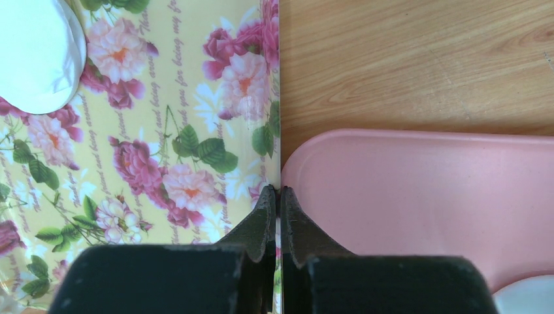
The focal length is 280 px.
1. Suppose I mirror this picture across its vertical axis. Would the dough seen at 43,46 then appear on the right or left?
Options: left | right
right
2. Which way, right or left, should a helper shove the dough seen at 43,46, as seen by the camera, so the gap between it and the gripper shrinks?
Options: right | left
right
